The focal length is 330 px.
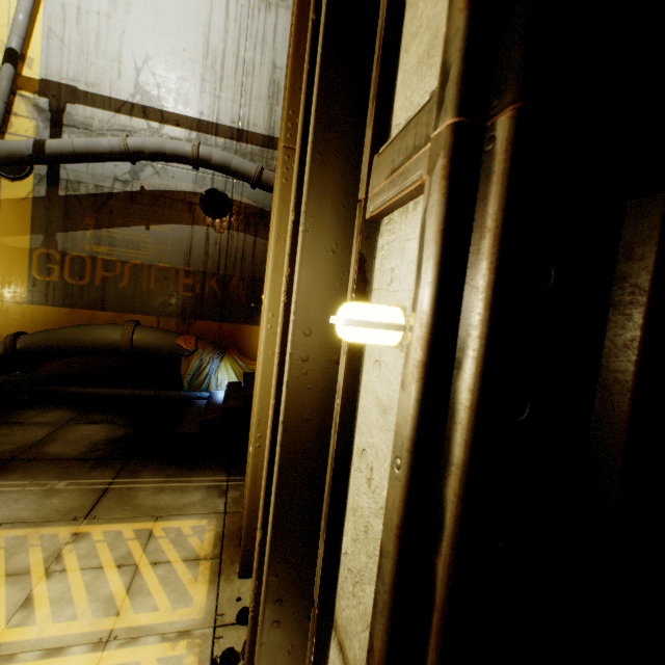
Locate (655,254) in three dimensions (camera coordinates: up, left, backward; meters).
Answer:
(0.16, -0.68, -0.70)

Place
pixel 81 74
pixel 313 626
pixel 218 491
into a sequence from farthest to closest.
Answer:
1. pixel 81 74
2. pixel 218 491
3. pixel 313 626

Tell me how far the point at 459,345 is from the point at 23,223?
1125 centimetres

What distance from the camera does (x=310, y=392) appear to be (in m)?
1.32

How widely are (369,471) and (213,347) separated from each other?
8.24 metres

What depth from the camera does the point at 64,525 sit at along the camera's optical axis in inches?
141

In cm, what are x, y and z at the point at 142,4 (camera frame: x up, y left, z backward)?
(834, 483, -846)

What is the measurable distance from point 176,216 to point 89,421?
5566 millimetres

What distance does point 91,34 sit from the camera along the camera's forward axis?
27.0 ft

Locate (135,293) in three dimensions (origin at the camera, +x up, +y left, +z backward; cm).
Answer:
(105, 532, -898)

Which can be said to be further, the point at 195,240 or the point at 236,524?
the point at 195,240

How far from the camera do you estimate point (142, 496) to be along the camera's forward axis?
14.0 ft

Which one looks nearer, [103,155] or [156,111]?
[103,155]

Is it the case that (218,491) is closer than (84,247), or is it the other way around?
(218,491)

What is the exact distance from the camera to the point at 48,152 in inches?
285

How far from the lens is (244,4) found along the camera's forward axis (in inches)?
356

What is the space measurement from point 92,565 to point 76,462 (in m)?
2.33

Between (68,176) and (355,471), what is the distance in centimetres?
1082

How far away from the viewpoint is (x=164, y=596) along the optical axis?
288 centimetres

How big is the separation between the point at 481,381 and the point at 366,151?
3.01 ft

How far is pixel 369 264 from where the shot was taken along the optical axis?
45.6 inches

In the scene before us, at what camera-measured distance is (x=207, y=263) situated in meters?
9.38

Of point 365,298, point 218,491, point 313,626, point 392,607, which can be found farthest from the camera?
point 218,491
